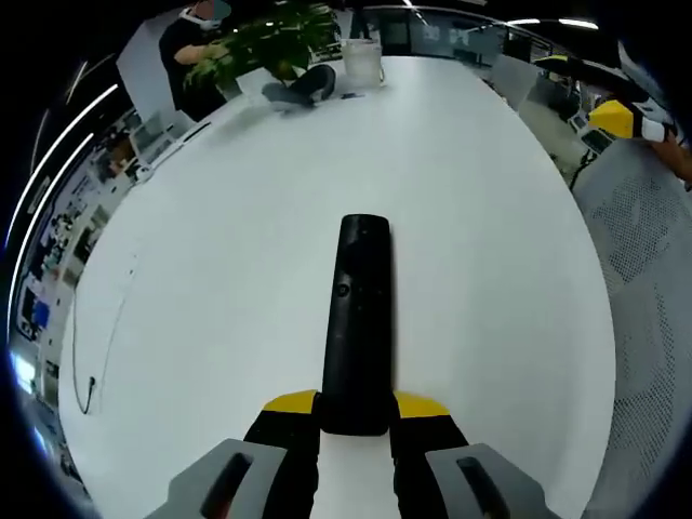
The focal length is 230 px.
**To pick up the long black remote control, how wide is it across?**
Around 3.5 centimetres across.

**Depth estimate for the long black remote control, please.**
Estimated at 10.1 centimetres.

